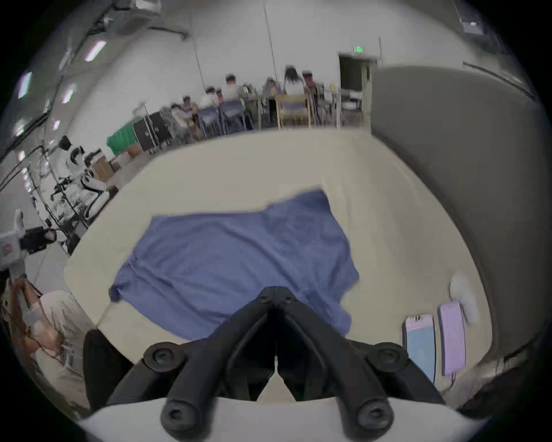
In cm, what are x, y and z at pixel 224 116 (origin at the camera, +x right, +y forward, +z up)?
(-98.0, 265.1, 203.1)

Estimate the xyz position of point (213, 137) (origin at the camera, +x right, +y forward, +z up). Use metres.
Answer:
(-1.557, 3.591, 2.100)

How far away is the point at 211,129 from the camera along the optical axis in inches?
143.66

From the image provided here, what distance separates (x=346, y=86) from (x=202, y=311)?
277.61 inches

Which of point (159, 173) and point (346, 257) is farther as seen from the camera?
point (159, 173)

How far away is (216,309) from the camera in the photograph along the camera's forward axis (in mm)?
293

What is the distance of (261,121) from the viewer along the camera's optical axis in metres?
3.460

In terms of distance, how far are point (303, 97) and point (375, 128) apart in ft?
5.783

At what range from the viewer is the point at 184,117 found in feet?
9.882

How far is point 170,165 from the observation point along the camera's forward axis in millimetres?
1031

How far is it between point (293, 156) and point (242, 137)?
0.629 meters

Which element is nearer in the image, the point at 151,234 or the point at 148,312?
the point at 148,312

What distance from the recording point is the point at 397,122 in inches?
24.44

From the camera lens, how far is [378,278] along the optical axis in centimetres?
29.6

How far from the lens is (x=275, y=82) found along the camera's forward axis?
344.8 centimetres

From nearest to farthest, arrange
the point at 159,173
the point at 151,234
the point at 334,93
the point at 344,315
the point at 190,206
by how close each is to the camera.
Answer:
the point at 344,315 → the point at 151,234 → the point at 190,206 → the point at 159,173 → the point at 334,93

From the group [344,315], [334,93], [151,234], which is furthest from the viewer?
[334,93]

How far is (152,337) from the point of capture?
0.247 m

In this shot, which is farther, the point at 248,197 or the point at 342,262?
the point at 248,197

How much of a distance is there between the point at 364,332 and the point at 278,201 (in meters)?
0.423

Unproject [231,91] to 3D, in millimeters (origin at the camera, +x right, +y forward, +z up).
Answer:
(-798, 2284, 2353)

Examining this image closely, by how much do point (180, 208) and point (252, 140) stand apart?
0.731 metres

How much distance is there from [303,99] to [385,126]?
1905 mm
